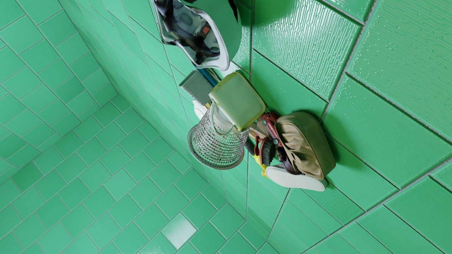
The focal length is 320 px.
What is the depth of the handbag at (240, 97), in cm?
101.4
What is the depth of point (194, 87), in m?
1.171
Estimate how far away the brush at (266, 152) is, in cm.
113.1
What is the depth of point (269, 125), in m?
1.064
